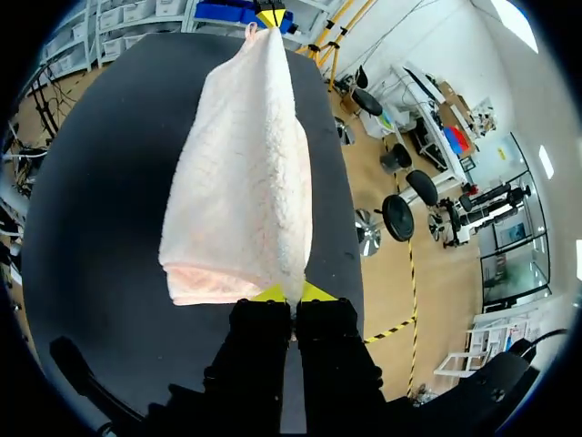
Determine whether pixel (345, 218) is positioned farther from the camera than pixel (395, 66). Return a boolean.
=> False
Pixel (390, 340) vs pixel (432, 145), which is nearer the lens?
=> Pixel (390, 340).
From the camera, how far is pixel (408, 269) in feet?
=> 4.9 feet.
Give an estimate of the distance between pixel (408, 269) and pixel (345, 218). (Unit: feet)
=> 5.2 feet.
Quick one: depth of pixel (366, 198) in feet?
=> 4.9 feet.
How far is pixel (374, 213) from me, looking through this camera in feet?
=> 4.9 feet.
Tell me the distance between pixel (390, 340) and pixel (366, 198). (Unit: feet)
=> 4.0 feet.
